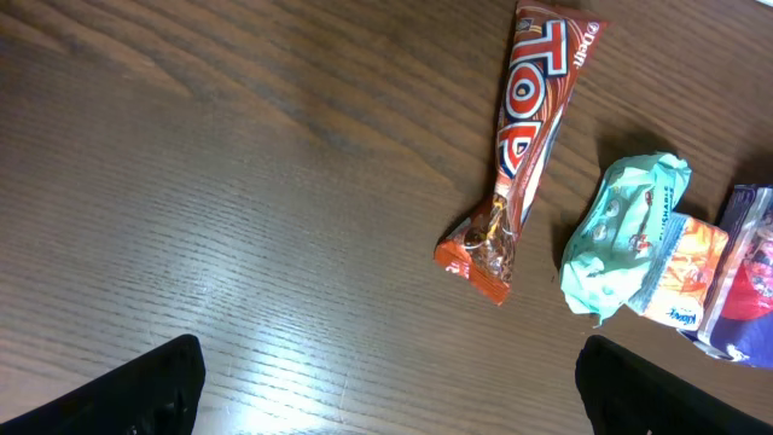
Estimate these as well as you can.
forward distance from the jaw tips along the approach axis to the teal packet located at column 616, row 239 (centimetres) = 14.1
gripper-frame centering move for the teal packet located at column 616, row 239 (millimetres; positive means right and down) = (141, 46)
